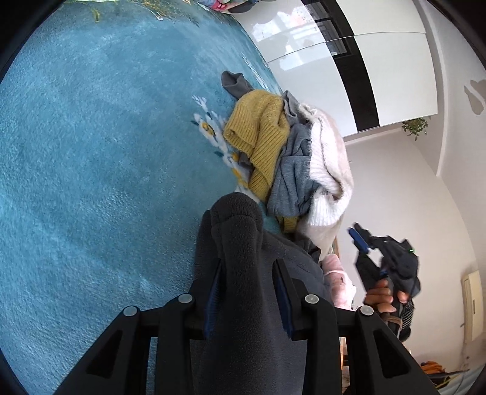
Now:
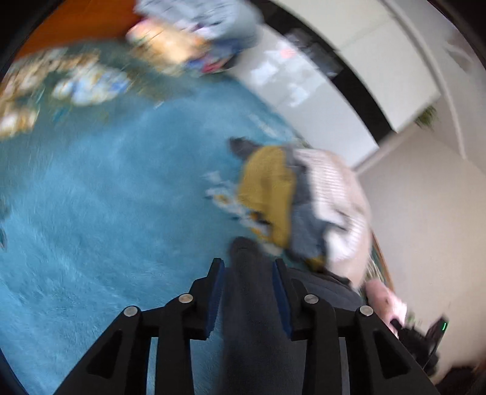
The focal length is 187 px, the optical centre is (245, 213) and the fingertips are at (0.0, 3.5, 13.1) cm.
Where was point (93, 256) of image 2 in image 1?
[32, 175]
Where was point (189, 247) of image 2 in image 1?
[162, 175]
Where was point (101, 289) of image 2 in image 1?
[36, 228]
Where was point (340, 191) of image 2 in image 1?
[334, 156]
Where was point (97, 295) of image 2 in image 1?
[30, 238]
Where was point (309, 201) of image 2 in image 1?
[303, 157]
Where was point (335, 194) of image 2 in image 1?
[329, 157]
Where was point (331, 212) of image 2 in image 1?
[325, 174]
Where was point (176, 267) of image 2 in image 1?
[142, 200]
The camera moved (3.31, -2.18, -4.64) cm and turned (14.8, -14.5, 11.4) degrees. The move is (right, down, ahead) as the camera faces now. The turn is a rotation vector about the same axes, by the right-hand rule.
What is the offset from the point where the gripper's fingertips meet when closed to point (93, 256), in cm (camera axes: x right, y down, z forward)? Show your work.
In image 1: (32, 175)
Lens distortion: too large to triangulate
Depth by eye ≈ 12.7 cm
Right of the camera ≈ -14.1 cm
Down from the camera ≈ 4.0 cm
From the fingertips = (right, down, depth) - fingertips = (-14.1, 4.0, 12.7) - (0.0, 3.5, 13.1) = (-14.1, 0.5, -0.4) cm
Between the fingers? no
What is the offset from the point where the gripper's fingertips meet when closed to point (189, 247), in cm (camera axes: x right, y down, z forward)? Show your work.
In image 1: (162, 175)
Lens distortion: too large to triangulate
Depth by eye ≈ 21.4 cm
Right of the camera ≈ -6.7 cm
Down from the camera ≈ 4.1 cm
From the fingertips = (right, down, depth) - fingertips = (-6.7, 4.1, 21.4) - (0.0, 3.5, 13.1) = (-6.7, 0.6, 8.3) cm
Between the fingers? no
